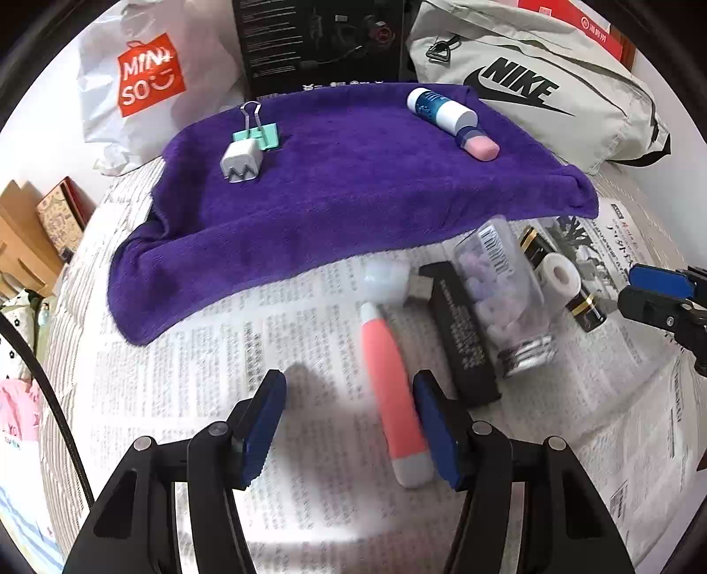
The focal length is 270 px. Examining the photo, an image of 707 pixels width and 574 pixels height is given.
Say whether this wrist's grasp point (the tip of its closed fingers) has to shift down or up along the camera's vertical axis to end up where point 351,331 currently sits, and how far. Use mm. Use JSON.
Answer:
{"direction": "up", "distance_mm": 22}

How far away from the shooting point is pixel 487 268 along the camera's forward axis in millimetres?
129

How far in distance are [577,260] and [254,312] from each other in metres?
0.234

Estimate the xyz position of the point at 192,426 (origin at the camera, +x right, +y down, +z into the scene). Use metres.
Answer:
(-0.081, 0.062, 0.114)

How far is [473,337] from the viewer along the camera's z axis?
0.121 m

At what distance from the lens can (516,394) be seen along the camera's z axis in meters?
0.115

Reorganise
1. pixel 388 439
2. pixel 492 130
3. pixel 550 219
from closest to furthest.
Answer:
pixel 388 439 < pixel 550 219 < pixel 492 130

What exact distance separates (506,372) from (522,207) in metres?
0.128

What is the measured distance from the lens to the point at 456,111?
19.6 cm

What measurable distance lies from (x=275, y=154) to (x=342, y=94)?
0.116m

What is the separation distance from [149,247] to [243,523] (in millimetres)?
155

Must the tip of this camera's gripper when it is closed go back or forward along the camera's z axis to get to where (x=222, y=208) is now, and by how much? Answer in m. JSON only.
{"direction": "forward", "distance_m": 0.049}

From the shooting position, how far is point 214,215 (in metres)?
0.176

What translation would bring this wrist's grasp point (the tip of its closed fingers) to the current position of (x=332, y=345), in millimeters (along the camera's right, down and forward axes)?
(-8, -15, 4)

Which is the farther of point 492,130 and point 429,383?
point 492,130

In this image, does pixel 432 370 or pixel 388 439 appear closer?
pixel 388 439

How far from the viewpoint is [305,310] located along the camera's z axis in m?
0.144

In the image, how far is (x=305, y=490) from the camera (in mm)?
99

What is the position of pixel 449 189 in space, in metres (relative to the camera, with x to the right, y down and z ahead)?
(0.056, -0.066, 0.135)

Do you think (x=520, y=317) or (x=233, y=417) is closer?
(x=233, y=417)

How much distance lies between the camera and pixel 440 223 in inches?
5.97

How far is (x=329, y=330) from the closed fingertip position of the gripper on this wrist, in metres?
0.026

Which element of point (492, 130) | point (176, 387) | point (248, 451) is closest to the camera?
point (248, 451)

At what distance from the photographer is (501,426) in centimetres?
10.8

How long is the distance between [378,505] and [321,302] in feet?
0.349

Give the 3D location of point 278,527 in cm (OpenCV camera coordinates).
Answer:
(-3.2, 9.8, 8.8)

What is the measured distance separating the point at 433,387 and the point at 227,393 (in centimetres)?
9.8
